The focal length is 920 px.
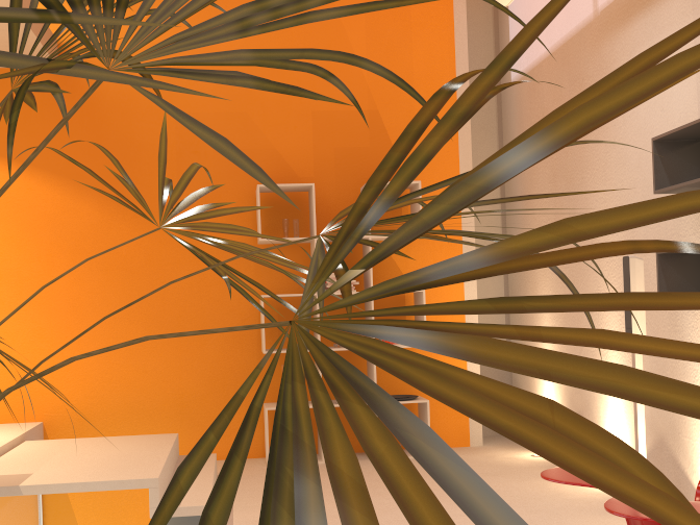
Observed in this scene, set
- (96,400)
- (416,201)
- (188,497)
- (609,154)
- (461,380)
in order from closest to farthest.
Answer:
(461,380) → (416,201) → (188,497) → (609,154) → (96,400)

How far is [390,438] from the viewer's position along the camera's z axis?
743mm

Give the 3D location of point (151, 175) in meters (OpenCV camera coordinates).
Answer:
(-1.48, -0.65, 6.87)

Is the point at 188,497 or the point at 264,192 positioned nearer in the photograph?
the point at 188,497

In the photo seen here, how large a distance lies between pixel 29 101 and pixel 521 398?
5.71 feet

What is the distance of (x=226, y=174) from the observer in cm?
694

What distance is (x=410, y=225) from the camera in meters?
0.88

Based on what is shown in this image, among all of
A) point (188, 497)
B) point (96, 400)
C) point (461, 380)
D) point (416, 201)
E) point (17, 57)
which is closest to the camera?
point (461, 380)

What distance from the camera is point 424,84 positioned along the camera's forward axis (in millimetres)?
7162

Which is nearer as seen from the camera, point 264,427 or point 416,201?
point 416,201

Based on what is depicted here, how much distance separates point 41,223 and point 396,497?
6.49 metres

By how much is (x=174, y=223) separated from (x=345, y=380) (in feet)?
5.71

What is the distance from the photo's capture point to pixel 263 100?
700cm

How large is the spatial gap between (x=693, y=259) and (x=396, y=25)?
357 cm

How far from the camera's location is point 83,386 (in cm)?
672

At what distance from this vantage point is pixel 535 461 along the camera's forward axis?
631 centimetres

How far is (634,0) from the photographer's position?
200 inches

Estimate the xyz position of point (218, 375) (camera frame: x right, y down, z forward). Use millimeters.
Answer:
(-985, 845, 6855)

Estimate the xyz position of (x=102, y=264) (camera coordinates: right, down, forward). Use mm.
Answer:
(-1827, 12, 6789)

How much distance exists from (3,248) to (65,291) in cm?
54

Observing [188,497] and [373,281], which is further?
[373,281]

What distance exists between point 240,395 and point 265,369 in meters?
6.11

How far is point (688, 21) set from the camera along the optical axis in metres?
4.51
